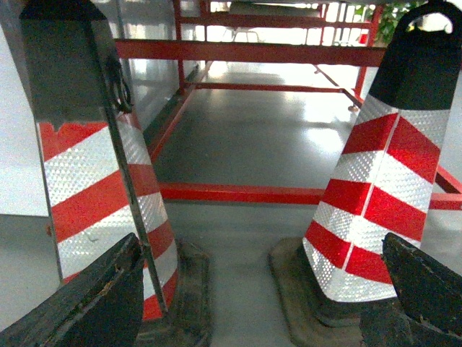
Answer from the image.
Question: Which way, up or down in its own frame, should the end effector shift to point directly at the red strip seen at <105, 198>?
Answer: down

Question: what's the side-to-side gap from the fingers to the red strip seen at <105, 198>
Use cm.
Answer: left: 21.3

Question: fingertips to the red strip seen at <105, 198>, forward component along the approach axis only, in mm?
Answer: 301

